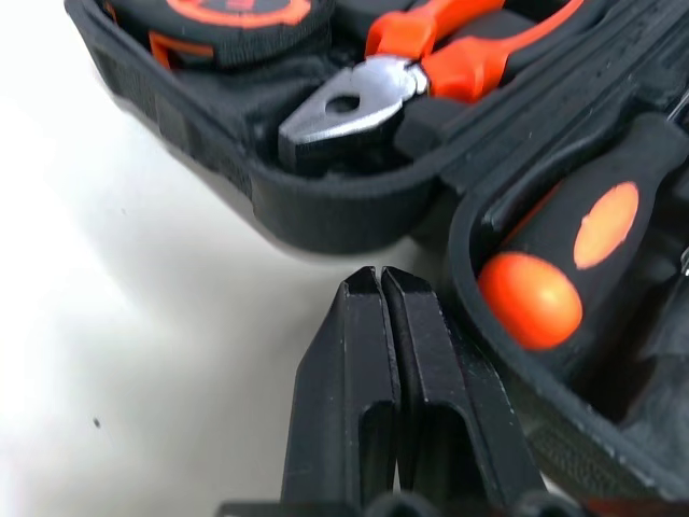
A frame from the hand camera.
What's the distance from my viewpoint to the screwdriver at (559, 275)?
That's 8 cm.

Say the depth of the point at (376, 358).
The point at (376, 358) sits about 6 cm away.

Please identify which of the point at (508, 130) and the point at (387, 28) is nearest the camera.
The point at (508, 130) is nearer the lens.

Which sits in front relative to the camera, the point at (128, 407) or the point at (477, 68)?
The point at (128, 407) is in front.

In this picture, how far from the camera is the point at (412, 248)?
It's 11 cm away.

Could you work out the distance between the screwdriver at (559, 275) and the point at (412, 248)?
~4 cm

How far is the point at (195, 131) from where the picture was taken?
Its depth is about 10 cm.

